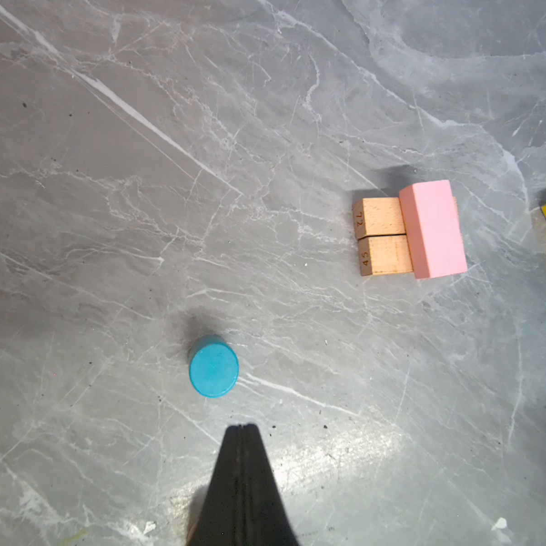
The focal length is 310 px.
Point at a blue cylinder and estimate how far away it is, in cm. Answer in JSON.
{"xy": [214, 366], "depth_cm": 17.2}
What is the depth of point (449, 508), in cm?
21.8
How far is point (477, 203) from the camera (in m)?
0.246
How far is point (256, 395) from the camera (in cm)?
20.4
